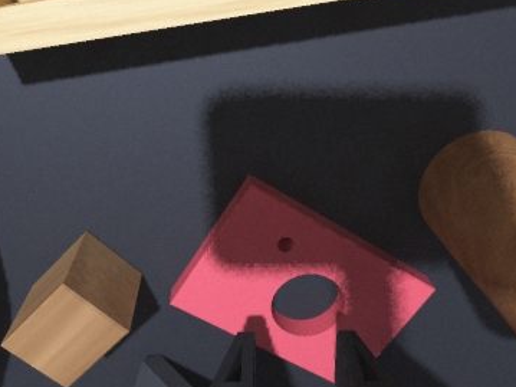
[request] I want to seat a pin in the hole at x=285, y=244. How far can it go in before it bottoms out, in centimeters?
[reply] 0.6
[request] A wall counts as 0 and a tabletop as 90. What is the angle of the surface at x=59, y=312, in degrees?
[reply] 90
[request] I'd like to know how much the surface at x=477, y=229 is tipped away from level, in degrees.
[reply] 90
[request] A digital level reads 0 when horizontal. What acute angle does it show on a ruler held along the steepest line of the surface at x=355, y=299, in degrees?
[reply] 0
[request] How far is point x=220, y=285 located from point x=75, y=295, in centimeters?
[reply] 4.4
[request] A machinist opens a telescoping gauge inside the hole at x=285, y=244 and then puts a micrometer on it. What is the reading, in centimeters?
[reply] 0.5
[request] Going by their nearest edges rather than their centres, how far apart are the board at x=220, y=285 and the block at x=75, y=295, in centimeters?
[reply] 1.1
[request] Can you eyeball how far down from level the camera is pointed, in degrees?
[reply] 66
